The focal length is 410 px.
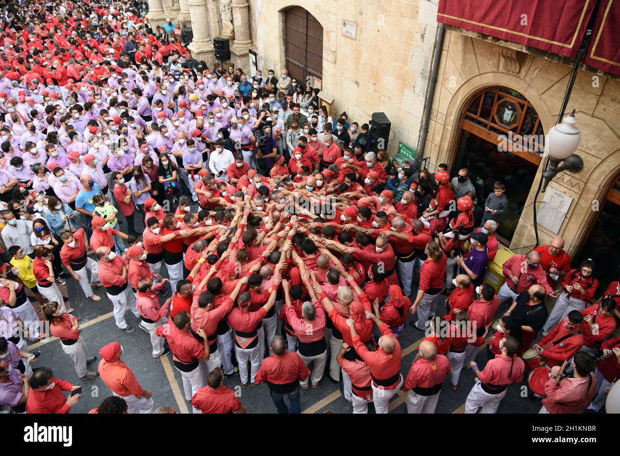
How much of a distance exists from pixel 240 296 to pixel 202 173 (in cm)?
445

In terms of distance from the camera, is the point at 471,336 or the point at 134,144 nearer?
the point at 471,336

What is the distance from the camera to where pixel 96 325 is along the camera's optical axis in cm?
725

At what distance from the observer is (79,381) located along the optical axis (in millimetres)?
6270

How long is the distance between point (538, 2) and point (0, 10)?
102ft

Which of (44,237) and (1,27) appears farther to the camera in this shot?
(1,27)

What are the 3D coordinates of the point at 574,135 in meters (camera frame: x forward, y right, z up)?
(5.20, 3.39, 1.19)

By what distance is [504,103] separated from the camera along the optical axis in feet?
25.2

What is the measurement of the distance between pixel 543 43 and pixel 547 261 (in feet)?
10.9

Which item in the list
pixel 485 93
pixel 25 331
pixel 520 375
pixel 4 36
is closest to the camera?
pixel 520 375

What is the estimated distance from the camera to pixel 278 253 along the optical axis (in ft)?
20.0

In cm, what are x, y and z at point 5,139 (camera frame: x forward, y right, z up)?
(978, -732, 213)

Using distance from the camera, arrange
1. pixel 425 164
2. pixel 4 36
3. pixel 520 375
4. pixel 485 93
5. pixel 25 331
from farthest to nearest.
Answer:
pixel 4 36 > pixel 425 164 > pixel 485 93 > pixel 25 331 > pixel 520 375

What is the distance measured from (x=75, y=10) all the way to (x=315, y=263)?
2812cm

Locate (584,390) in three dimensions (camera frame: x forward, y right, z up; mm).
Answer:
(4520, 3052, -1808)

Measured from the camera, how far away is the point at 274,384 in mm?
5059

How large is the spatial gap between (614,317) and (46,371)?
7148 mm

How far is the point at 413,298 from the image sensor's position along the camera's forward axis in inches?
305

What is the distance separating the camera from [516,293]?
671cm

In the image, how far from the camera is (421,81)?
9.04 metres

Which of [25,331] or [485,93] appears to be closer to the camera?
[25,331]

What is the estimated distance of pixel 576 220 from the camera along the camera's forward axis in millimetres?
6711

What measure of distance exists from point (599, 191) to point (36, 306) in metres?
9.85
